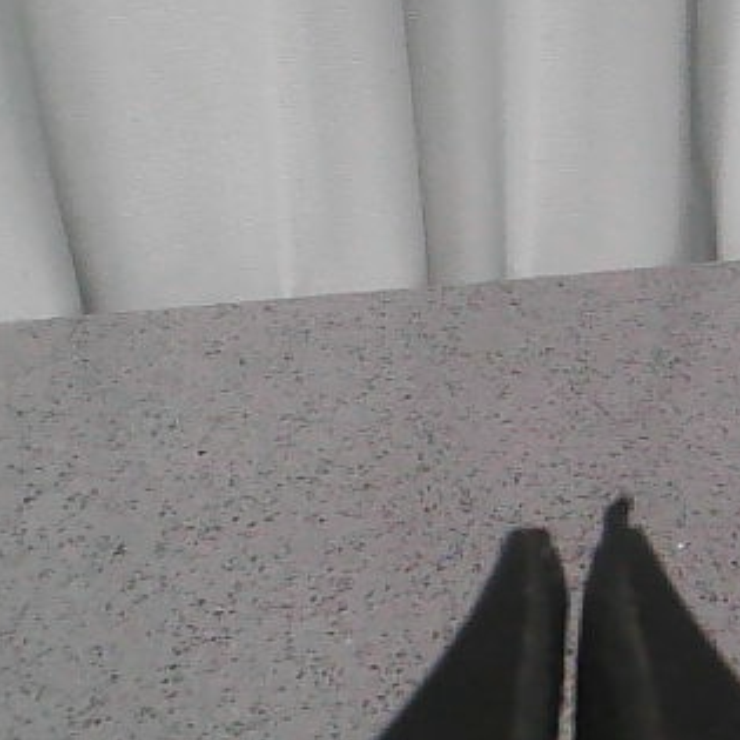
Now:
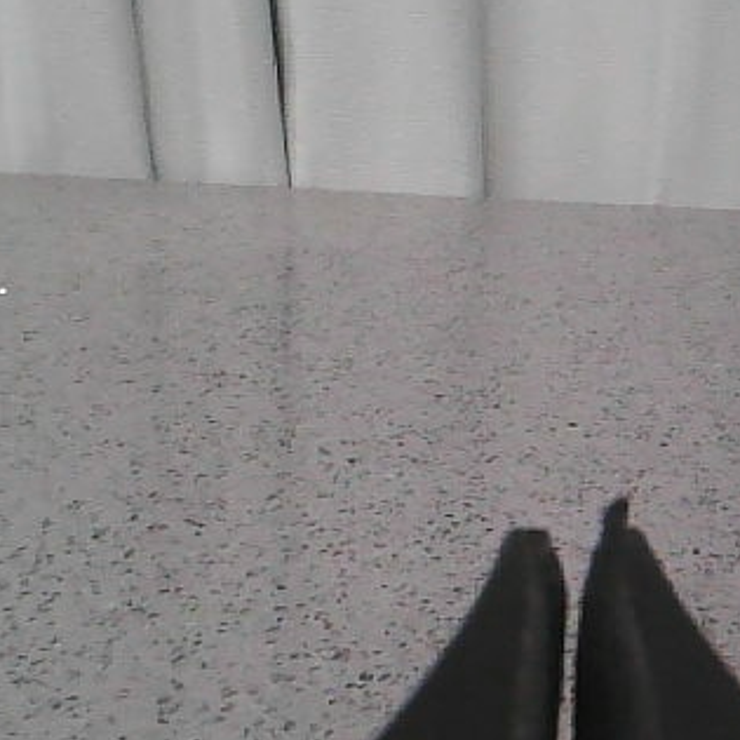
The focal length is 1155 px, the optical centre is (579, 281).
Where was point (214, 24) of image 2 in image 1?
out of view
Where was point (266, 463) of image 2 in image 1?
out of view
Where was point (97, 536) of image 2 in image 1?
out of view
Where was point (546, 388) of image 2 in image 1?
out of view
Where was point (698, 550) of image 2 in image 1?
out of view
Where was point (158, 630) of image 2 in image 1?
out of view
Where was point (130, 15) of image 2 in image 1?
out of view
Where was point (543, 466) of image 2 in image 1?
out of view
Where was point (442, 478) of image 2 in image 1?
out of view
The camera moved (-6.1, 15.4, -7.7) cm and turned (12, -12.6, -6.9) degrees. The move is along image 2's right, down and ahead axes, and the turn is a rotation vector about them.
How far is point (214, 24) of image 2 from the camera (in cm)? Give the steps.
In image 1: out of view, so can't triangulate
Depth ≈ 60.5 cm
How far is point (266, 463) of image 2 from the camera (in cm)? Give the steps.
In image 1: out of view, so can't triangulate
Depth ≈ 34.4 cm
